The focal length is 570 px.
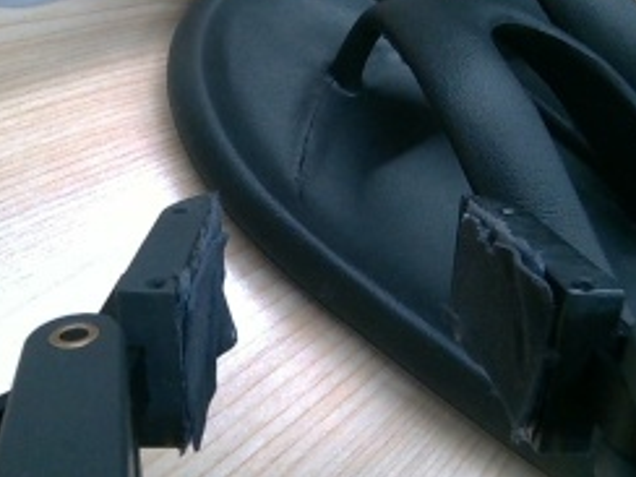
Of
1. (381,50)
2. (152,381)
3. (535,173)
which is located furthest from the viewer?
(381,50)

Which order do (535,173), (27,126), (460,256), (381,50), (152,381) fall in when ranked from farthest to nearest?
(381,50) > (27,126) > (535,173) > (460,256) > (152,381)

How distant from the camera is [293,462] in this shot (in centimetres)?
15.4

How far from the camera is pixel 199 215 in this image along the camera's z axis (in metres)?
0.095

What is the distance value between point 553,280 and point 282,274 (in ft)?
0.353

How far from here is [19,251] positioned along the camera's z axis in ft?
0.491

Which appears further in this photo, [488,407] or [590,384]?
[488,407]

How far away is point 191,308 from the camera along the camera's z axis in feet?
0.261

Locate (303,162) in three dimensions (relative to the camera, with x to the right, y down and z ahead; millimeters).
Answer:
(-5, -24, 178)

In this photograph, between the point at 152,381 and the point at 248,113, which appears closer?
the point at 152,381

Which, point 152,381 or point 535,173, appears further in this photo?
point 535,173

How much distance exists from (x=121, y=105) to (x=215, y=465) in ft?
0.374

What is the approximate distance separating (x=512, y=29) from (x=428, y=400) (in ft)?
0.381

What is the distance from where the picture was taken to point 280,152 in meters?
0.176

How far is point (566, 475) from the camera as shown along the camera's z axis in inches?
6.87

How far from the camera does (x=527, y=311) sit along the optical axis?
0.083 metres

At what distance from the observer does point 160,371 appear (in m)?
0.076

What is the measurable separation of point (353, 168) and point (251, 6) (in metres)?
0.067

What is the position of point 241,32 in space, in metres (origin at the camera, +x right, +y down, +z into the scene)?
(-0.026, -0.069, 0.187)

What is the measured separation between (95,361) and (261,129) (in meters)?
0.121

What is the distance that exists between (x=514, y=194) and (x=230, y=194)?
0.079m

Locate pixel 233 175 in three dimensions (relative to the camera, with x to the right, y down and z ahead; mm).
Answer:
(-25, -18, 165)

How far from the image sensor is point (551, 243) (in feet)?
0.286
